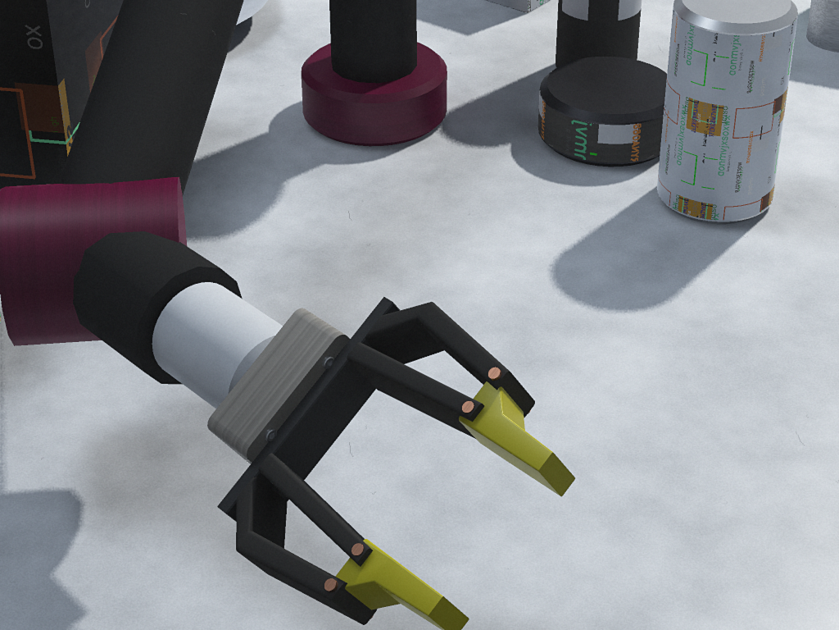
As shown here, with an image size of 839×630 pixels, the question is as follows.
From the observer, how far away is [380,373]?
0.60 metres

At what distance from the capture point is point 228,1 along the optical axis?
2.545 ft

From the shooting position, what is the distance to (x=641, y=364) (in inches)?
32.63

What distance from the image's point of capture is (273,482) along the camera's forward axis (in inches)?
23.67

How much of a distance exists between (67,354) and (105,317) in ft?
0.56

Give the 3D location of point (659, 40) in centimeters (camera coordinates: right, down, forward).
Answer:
(16.3, -18.6, 113.7)

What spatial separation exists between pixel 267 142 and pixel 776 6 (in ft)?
1.04

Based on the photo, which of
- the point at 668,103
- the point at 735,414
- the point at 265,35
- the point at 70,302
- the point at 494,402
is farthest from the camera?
the point at 265,35

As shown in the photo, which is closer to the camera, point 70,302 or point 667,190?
point 70,302

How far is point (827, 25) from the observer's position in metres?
1.11

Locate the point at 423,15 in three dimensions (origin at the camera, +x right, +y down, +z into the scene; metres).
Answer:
(0.003, -0.209, 1.171)

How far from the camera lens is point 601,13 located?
1046 mm

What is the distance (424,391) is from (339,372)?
0.04 metres

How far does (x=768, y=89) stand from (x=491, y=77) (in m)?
0.25

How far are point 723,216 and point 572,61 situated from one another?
0.529 ft

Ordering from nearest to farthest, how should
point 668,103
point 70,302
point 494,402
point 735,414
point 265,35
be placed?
point 494,402
point 70,302
point 735,414
point 668,103
point 265,35

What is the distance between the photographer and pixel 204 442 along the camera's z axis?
779mm

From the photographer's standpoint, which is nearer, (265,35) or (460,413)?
(460,413)

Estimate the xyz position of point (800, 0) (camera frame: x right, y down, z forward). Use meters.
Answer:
(0.272, -0.224, 1.191)

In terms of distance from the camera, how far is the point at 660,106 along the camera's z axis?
0.98 metres

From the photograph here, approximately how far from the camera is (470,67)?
110.3 centimetres

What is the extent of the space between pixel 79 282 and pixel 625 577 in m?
0.26
